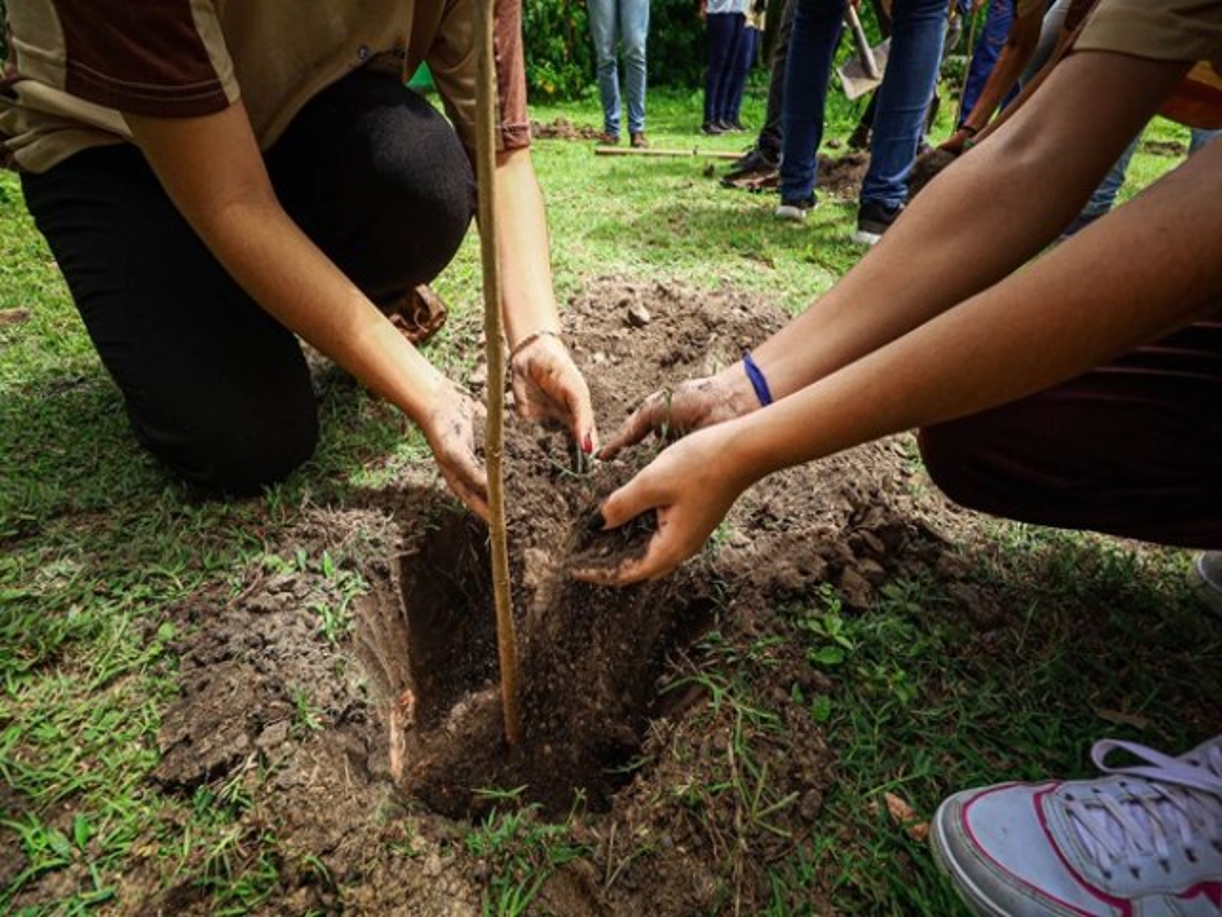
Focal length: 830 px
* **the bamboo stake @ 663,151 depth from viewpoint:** 390 centimeters.
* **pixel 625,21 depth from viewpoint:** 431 centimeters.
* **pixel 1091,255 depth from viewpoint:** 67 centimeters.
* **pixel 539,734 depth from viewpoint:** 105 centimeters.
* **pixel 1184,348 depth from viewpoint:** 93 centimeters.
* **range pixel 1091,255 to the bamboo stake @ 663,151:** 347 centimeters.
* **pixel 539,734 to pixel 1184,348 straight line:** 88 centimeters.
